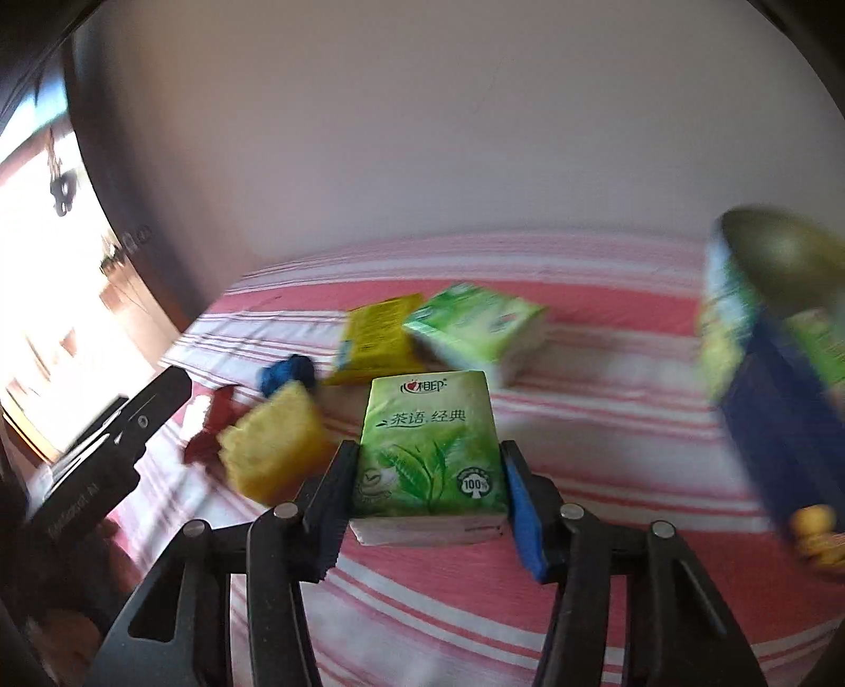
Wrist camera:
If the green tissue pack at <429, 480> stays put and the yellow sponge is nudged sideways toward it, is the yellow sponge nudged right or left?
Right

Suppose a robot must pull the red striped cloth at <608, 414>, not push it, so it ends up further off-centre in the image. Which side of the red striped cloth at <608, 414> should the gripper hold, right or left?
Right

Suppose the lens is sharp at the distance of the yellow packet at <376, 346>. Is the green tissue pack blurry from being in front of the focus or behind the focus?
In front of the focus

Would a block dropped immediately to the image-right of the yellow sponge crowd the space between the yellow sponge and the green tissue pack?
Yes

